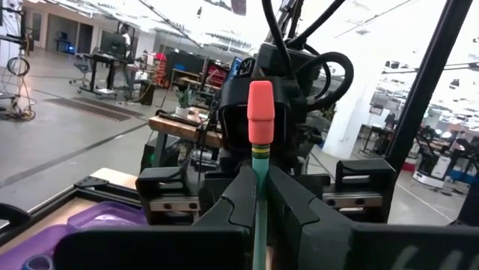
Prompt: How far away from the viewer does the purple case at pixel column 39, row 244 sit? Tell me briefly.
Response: Depth: 40.4 cm.

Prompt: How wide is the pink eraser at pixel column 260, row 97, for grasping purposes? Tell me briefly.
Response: About 1.0 cm across.

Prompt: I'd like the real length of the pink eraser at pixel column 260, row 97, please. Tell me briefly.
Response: I'd guess 2.4 cm.

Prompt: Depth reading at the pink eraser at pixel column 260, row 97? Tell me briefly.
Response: Somewhere near 9.4 cm.

